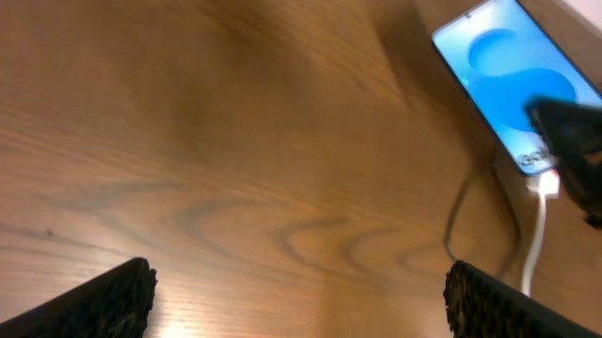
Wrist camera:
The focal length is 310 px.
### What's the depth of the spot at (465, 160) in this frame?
Around 50.2 centimeters.

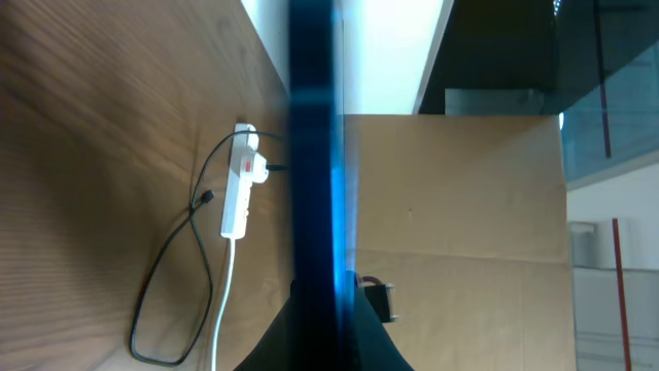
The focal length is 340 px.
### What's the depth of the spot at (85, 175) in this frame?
Around 29.6 centimeters.

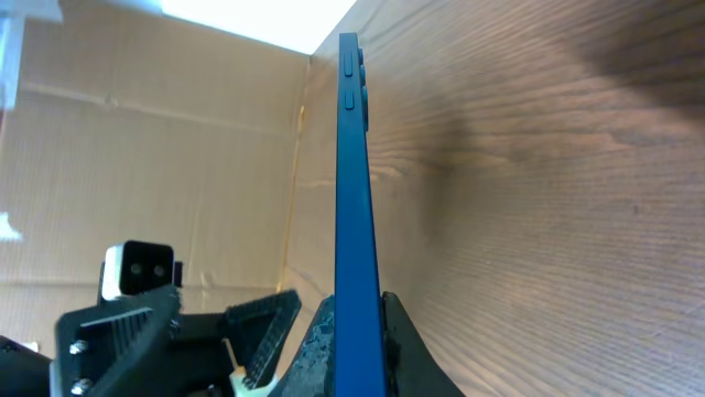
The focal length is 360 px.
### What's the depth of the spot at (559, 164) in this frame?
Around 24.5 centimeters.

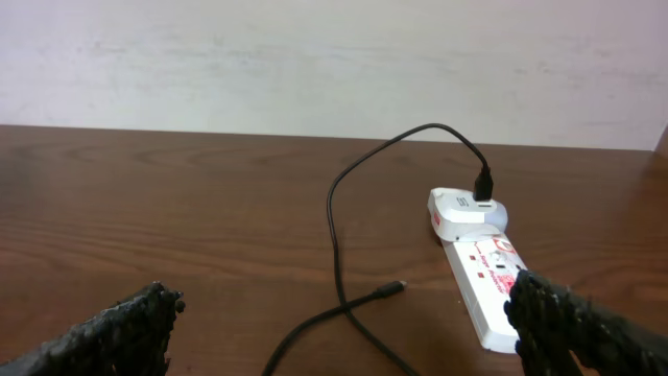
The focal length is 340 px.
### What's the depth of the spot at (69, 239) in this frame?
Around 36.0 centimeters.

